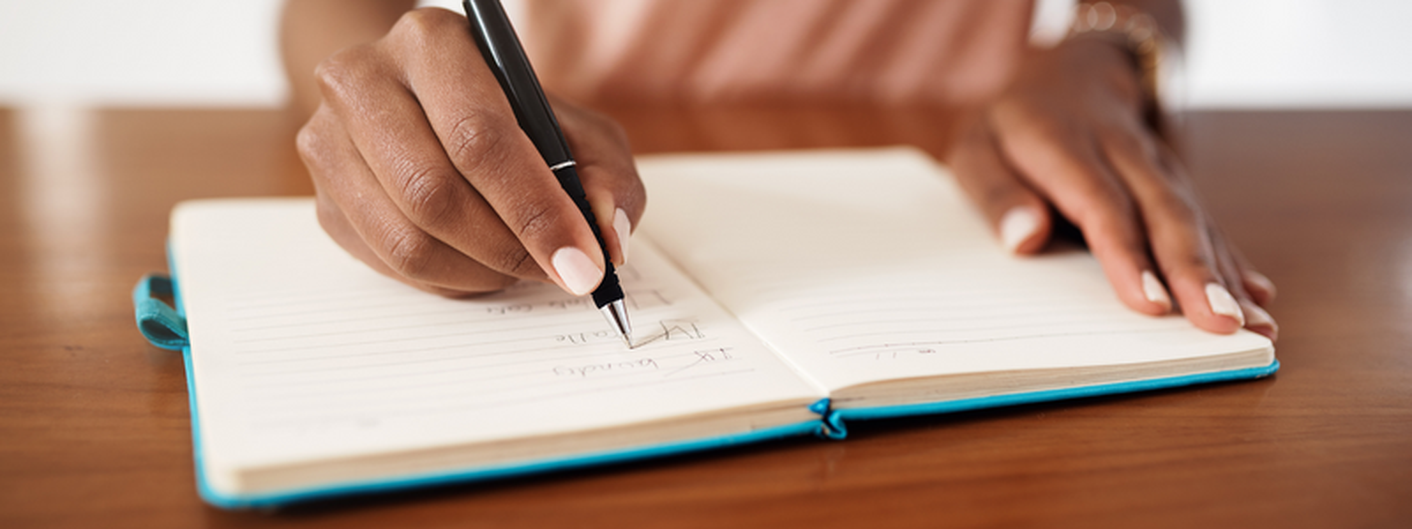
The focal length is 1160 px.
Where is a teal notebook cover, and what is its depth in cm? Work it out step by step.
Position in the image: (830, 425)
Opposite edges: (195, 417), (1271, 372)
Apparent size = √((1271 − 195)² + (417 − 372)²) = 1077 px
Real size ≈ 27.1 cm
Distance from the camera = focal length × real size ÷ apparent size = 1160 × 27.1 ÷ 1077 = 29.2 cm
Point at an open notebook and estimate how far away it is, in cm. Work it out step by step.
Position in the image: (705, 325)
Opposite edges: (193, 369), (1269, 342)
Apparent size = √((1269 − 193)² + (369 − 342)²) = 1076 px
Real size ≈ 27.9 cm
Distance from the camera = focal length × real size ÷ apparent size = 1160 × 27.9 ÷ 1076 = 30.1 cm
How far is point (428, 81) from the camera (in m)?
0.294
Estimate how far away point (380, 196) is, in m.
0.301
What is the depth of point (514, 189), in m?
0.285
